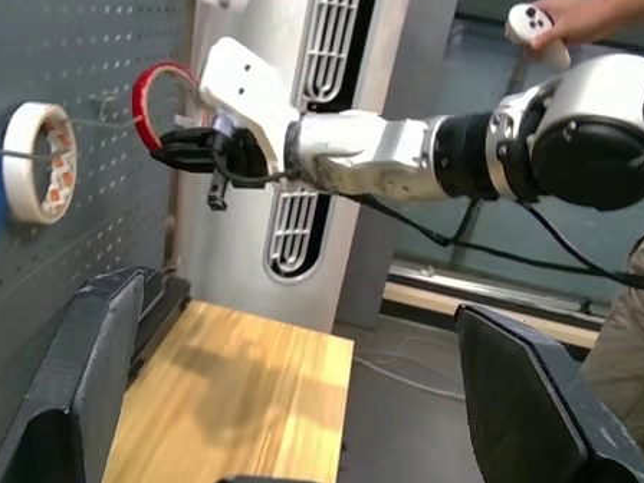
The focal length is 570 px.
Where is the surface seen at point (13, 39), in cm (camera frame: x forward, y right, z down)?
(38.5, -21.5, -14.1)

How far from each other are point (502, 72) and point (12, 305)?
2.03 metres

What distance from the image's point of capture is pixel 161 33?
0.65 meters

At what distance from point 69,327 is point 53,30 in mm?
416

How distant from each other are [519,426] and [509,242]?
2.25 meters

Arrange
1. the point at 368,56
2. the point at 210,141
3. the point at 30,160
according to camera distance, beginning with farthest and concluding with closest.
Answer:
the point at 368,56, the point at 210,141, the point at 30,160

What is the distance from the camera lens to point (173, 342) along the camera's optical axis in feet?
2.10

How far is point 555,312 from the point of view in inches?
88.42

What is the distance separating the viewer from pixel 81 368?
8.6 cm

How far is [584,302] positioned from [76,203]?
2.23 m

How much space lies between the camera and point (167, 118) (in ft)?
2.27

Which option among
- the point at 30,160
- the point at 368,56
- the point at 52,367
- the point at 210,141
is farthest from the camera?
the point at 368,56

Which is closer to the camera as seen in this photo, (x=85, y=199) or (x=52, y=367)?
(x=52, y=367)

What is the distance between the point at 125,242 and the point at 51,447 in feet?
1.81

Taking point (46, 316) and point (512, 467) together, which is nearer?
point (512, 467)

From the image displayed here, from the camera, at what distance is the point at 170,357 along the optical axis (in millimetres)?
617

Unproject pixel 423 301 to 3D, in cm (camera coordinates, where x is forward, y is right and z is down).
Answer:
(215.2, 37.1, 22.7)

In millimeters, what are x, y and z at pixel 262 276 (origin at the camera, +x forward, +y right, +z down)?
(1040, -113, 66)

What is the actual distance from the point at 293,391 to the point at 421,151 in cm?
28.9

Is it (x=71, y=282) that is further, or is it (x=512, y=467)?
(x=71, y=282)

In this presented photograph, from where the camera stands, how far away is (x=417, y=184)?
1.472 feet

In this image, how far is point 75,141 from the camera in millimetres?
477

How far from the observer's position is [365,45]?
89.6 cm
